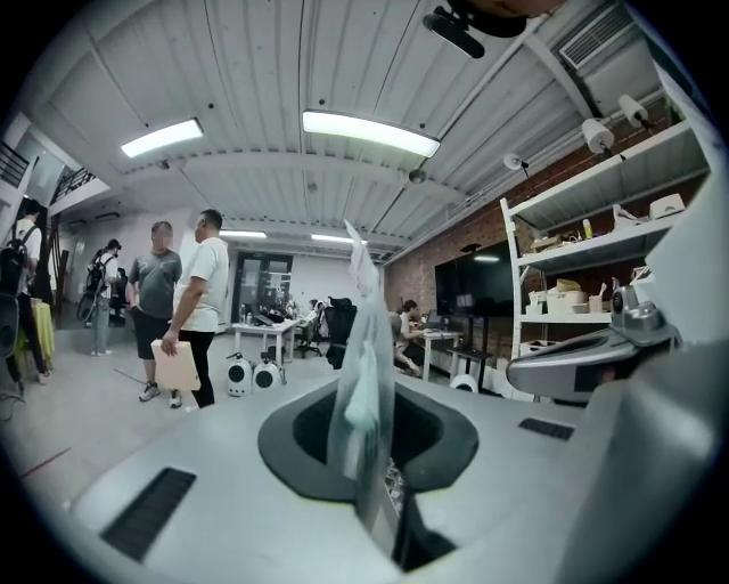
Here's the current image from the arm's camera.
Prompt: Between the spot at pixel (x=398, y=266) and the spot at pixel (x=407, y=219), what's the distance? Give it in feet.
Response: about 5.0 ft

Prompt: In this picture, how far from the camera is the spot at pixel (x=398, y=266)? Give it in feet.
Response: about 15.3 ft

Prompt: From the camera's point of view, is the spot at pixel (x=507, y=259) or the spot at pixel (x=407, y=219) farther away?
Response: the spot at pixel (x=407, y=219)

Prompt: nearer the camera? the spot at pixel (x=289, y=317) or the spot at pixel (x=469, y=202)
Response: the spot at pixel (x=469, y=202)

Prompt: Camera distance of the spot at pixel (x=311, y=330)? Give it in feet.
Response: about 10.5 ft

